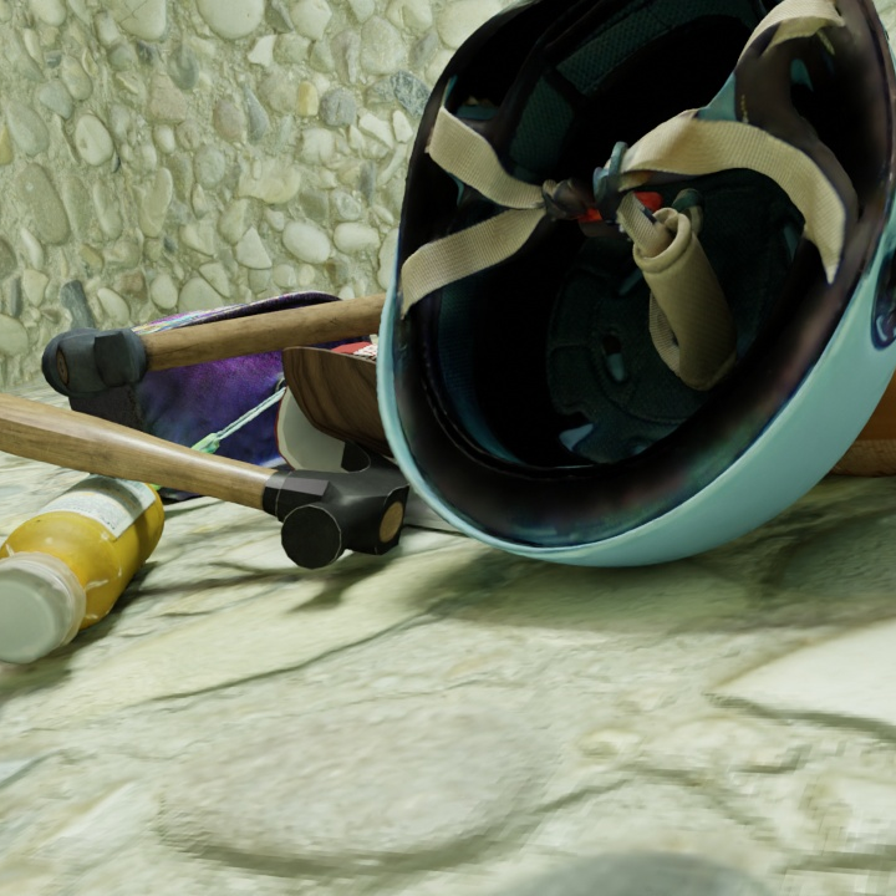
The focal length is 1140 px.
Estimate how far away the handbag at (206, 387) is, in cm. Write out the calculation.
Opposite edges: (43, 370), (334, 298)
Actual span: about 23.4 cm
Span in pixels = sqrt((334 - 43)^2 + (370 - 298)^2) = 300 px
Depth = focal length * actual span / span in pixels = 1140 * 23.4 / 300 = 88.9 cm
